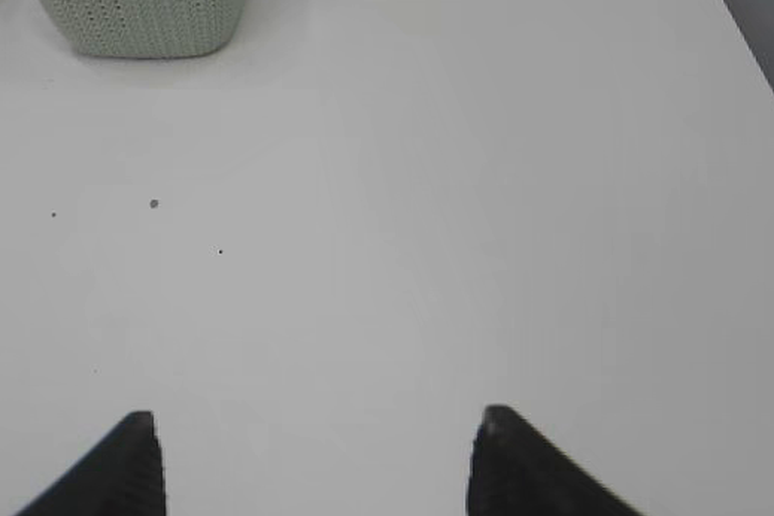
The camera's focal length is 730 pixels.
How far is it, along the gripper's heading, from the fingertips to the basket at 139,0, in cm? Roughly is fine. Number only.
42
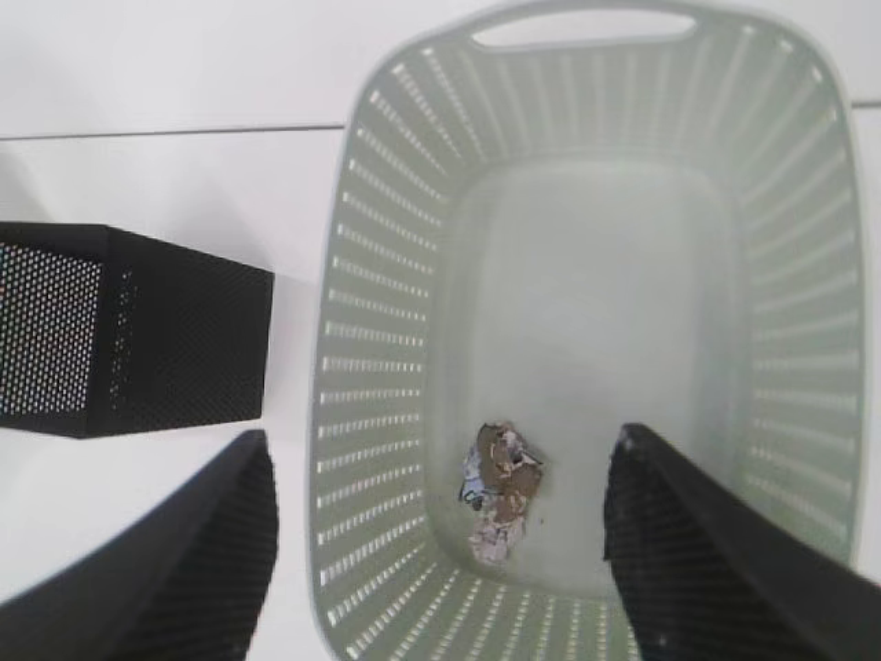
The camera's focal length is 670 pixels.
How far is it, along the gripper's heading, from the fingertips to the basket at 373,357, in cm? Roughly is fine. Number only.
12
